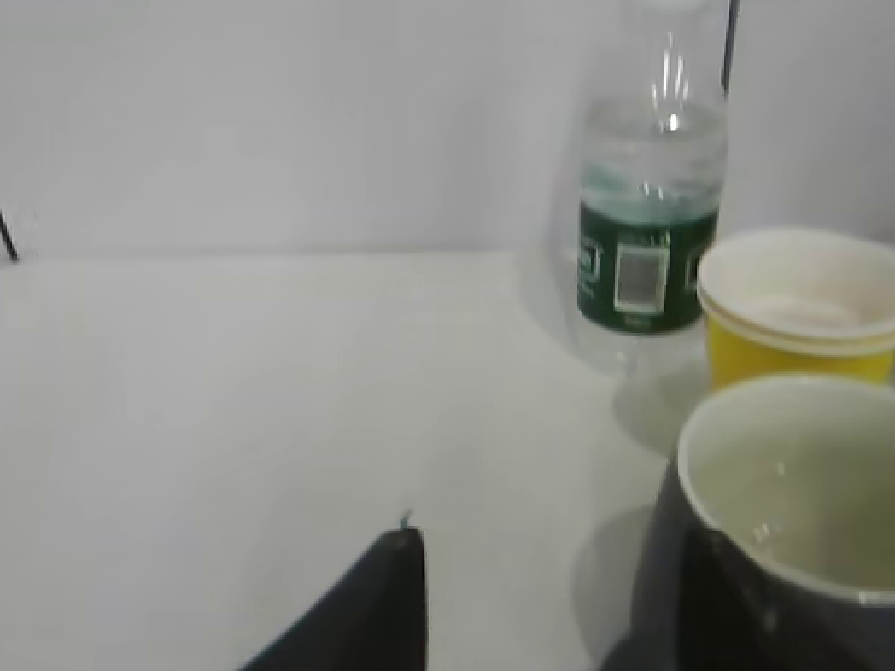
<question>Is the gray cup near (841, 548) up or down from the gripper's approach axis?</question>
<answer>down</answer>
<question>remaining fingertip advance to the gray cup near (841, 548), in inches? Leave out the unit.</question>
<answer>3.4</answer>
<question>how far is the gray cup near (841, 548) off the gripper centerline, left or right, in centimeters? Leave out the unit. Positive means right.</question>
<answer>+7.6</answer>
